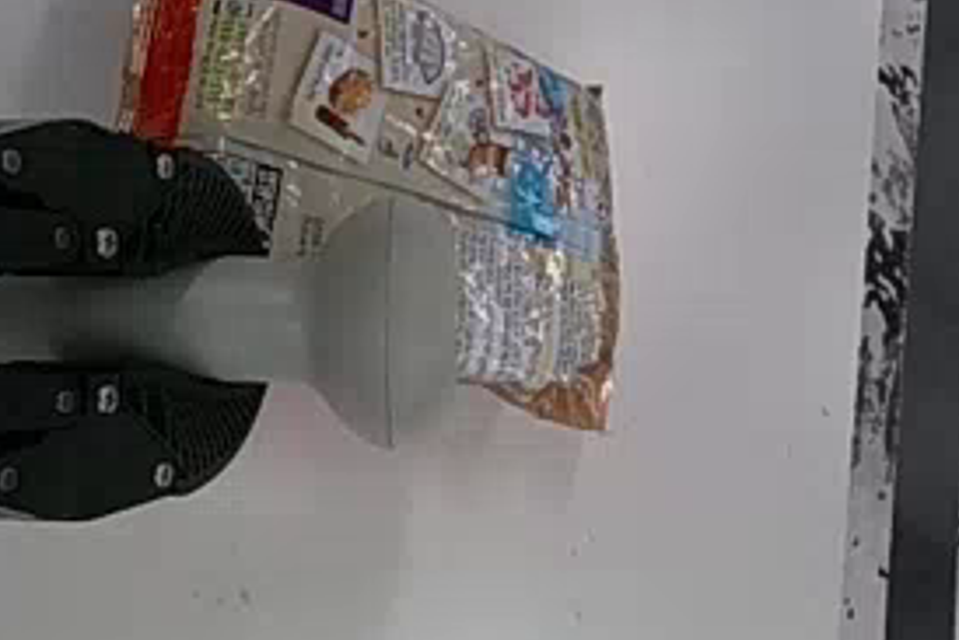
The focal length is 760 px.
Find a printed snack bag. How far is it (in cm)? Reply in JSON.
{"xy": [299, 71], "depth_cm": 25.7}
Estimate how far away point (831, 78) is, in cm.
53.7
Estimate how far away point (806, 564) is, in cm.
46.7
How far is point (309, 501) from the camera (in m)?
0.303
